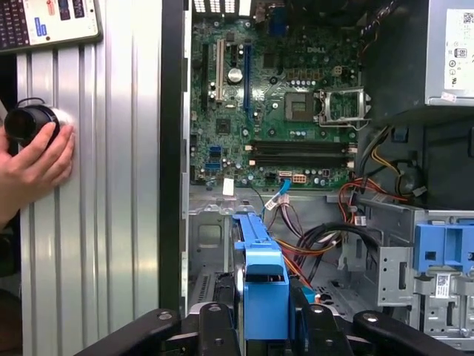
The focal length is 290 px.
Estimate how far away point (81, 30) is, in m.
0.425
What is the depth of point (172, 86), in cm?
27.2
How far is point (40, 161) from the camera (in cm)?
39.9
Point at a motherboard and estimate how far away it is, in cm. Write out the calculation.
Position in the image: (259, 76)
Edges: (271, 186), (277, 22)
Size in the image = sqrt((277 - 271)**2 + (186 - 22)**2) = 164 px
Real size ~ 23.3 cm
Depth = focal length * real size / size in the image = 290 * 23.3 / 164 = 41.2 cm
